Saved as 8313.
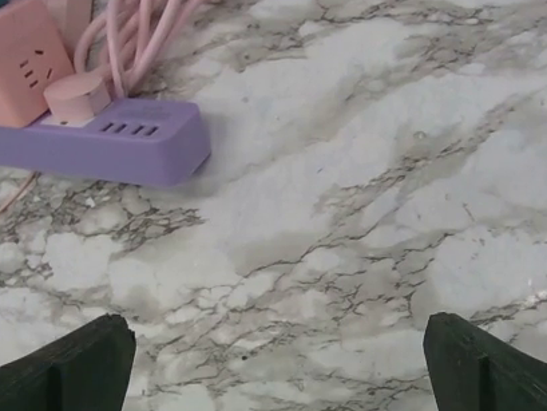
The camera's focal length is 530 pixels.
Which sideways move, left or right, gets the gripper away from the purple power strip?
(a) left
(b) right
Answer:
b
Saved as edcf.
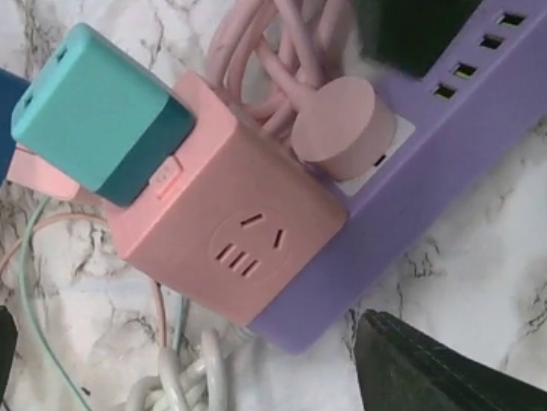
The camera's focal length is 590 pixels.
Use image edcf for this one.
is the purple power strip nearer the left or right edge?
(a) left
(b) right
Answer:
b
